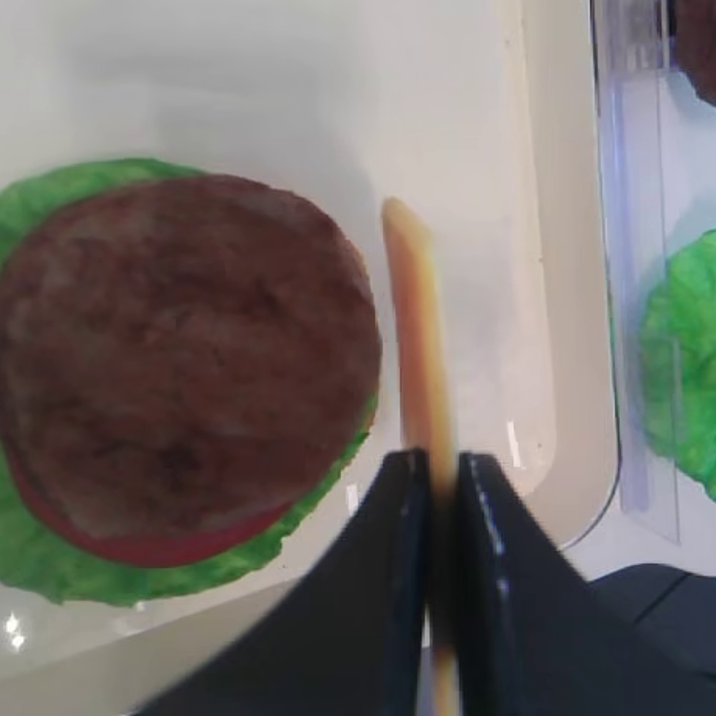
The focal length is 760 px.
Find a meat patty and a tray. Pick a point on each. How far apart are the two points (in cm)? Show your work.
Meat patty: pixel (182, 349), depth ≈ 17.9 cm
Tray: pixel (436, 89), depth ≈ 23.5 cm
Gap in the image plane ≈ 9.7 cm
Depth gap = 23.5 − 17.9 = 5.6 cm
Straight-line distance = √(gap in the image plane² + depth gap²) = √(9.7² + 5.6²) = 11.2 cm
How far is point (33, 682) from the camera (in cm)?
21.9
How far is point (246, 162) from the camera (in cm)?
21.8
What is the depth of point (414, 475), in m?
0.101
